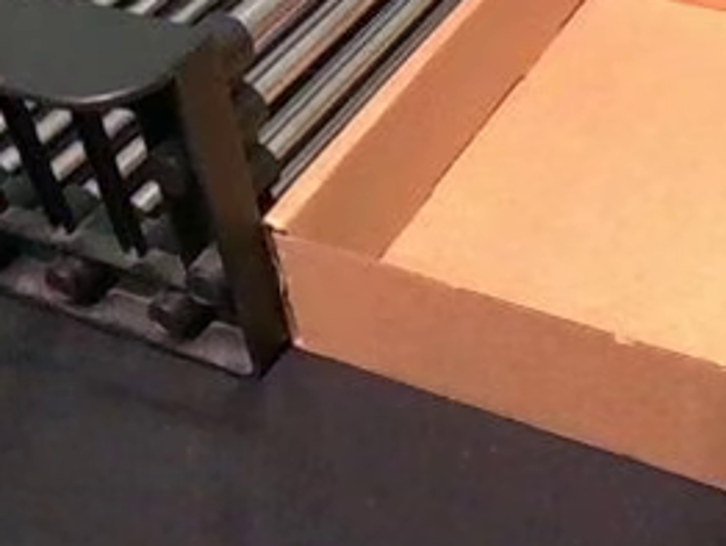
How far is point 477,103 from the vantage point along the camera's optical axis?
33.3 cm

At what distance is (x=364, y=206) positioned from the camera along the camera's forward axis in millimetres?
284

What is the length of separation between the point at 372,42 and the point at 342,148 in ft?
0.124

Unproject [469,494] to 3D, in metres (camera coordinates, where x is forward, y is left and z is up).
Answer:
(0.238, -0.024, -0.049)

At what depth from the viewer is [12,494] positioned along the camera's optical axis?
10.09 inches

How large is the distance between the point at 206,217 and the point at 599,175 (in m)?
0.125

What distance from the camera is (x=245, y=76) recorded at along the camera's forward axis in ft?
0.822

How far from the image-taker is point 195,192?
240 millimetres

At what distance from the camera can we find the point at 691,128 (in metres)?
0.328

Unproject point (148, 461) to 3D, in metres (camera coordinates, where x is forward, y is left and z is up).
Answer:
(0.258, 0.049, -0.044)

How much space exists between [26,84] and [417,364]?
3.96 inches

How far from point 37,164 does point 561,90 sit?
6.36 inches

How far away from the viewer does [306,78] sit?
0.911 feet

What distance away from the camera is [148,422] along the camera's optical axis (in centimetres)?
26.8

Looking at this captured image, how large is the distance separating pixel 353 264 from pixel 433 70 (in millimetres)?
80

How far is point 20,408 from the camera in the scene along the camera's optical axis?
27.7 centimetres

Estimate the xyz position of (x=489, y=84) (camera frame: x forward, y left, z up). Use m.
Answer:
(0.338, -0.039, 0.056)
